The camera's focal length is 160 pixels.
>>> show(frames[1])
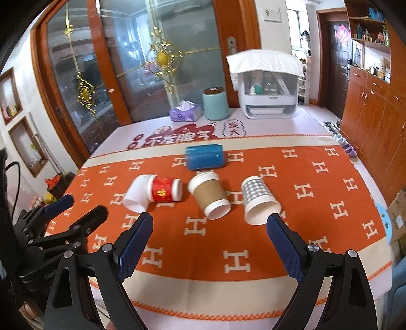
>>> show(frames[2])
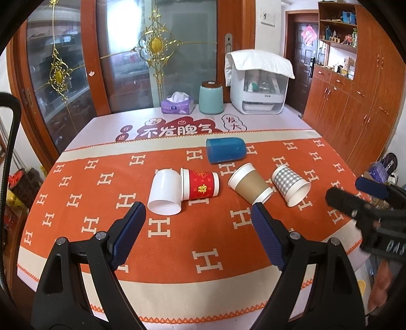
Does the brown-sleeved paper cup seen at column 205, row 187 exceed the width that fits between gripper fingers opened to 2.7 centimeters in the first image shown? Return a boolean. true
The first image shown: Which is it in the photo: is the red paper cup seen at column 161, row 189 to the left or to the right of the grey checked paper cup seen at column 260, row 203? left
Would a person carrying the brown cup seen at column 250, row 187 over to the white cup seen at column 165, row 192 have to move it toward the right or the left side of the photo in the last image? left
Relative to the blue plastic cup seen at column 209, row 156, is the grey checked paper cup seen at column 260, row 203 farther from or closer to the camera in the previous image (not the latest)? closer
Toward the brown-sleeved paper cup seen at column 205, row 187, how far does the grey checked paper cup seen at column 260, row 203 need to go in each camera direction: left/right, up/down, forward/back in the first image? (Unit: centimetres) left by 9.8 centimeters, up by 2.5 centimeters and forward by 5.6 centimeters
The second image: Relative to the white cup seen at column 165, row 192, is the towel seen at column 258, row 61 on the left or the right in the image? right
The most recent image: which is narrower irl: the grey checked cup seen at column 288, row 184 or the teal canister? the grey checked cup
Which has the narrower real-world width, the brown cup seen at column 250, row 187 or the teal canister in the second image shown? the brown cup
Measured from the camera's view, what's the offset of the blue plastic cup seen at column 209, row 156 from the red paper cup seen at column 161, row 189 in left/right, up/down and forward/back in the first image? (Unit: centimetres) right by 10.9 centimeters, up by 8.3 centimeters and forward by 7.0 centimeters
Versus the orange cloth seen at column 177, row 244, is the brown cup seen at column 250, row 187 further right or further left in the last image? right
